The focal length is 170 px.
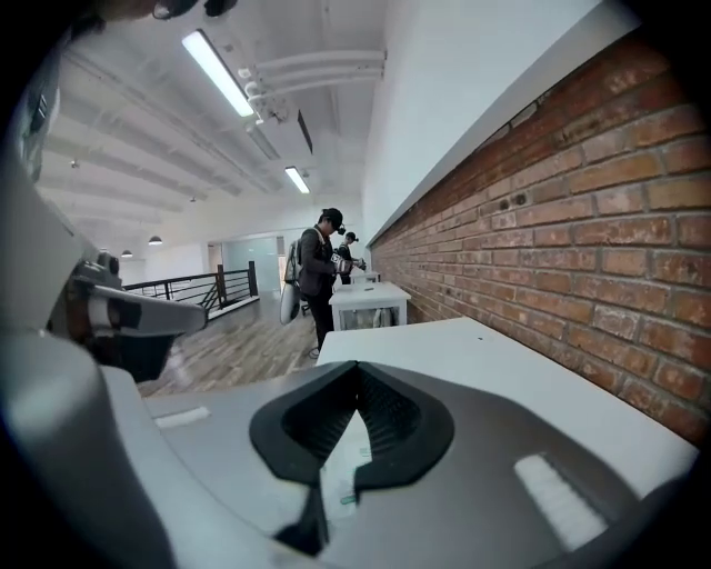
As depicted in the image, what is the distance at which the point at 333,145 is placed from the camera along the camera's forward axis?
252.0 centimetres

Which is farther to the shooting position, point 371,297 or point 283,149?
point 283,149

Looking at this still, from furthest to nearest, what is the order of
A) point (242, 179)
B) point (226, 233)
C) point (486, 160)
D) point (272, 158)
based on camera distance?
1. point (226, 233)
2. point (242, 179)
3. point (272, 158)
4. point (486, 160)

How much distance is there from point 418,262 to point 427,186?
562 millimetres

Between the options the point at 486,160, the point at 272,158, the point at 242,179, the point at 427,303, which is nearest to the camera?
the point at 486,160

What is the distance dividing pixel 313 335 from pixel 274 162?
362.3 cm

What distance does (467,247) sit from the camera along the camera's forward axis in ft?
2.054

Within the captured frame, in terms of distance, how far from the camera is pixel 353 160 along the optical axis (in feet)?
9.464

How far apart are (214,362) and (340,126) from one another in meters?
3.540

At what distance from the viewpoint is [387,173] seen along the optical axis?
1339 millimetres

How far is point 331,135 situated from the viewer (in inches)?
88.67

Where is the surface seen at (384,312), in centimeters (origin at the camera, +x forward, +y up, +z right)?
(190.2, -36.2, 31.7)

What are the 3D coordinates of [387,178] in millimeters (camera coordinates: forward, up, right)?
(1349, 923, 265)

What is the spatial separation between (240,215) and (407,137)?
5.338m

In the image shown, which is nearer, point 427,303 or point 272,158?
point 427,303

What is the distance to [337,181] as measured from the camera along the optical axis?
3.817 meters

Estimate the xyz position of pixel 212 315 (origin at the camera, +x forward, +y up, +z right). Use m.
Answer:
(2.957, -0.733, -3.160)

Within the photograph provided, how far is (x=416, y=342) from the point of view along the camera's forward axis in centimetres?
48.1

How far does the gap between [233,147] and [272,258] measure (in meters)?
3.058

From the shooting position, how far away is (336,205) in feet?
14.530

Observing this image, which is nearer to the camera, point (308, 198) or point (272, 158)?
point (272, 158)

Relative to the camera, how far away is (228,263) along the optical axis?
4.542m

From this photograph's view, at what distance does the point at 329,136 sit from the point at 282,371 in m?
3.431
